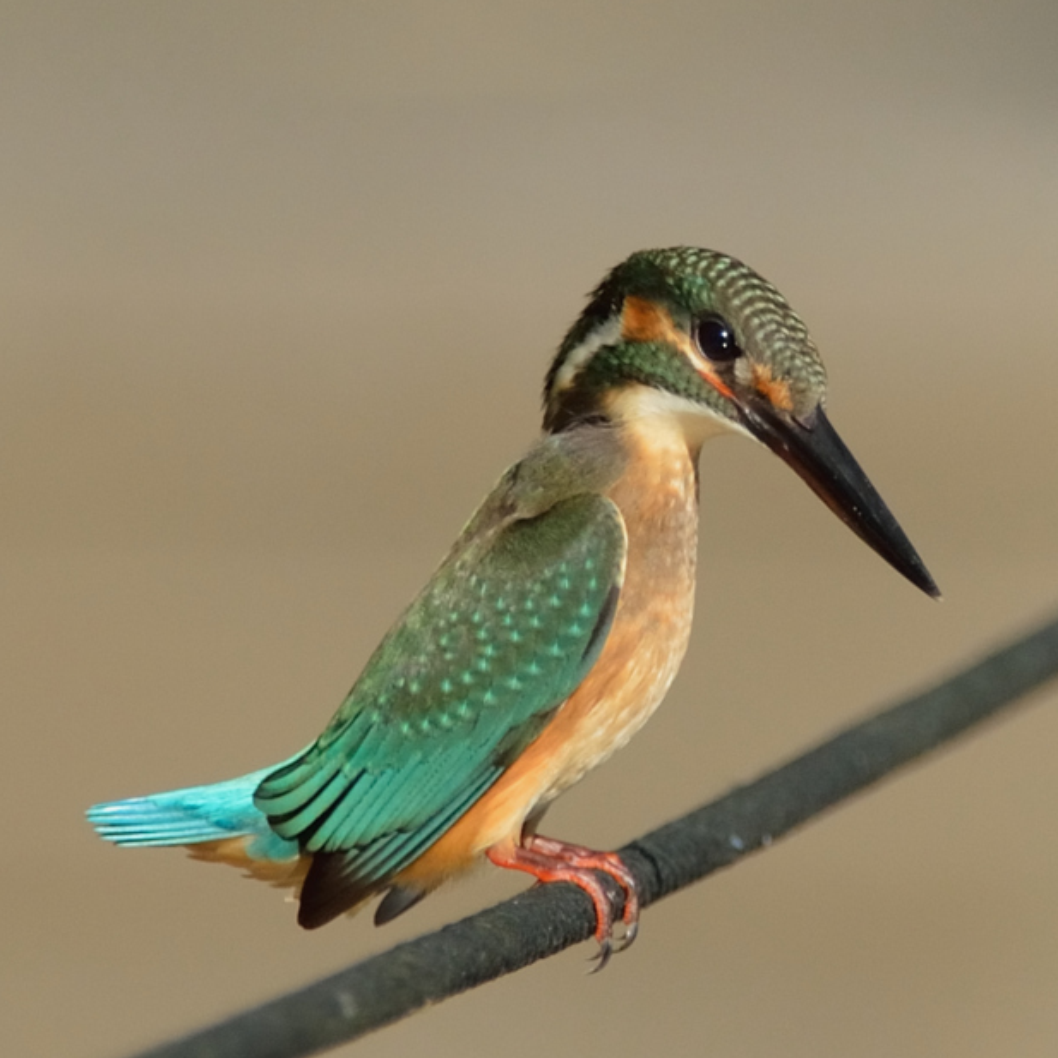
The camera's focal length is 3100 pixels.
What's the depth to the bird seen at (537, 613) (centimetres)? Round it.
about 44 cm

